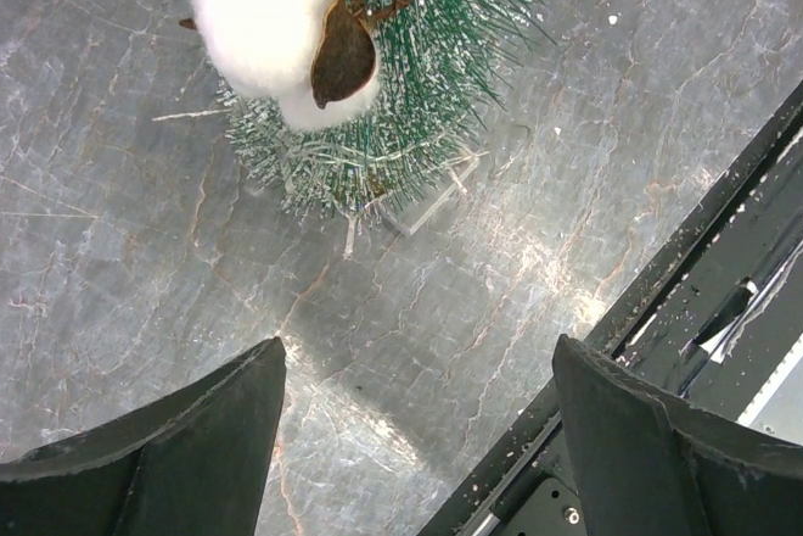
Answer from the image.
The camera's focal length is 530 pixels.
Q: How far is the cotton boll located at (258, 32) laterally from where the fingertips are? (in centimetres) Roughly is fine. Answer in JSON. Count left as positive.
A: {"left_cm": 3}
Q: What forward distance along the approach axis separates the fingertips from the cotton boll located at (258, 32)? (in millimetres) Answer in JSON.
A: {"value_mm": 27}
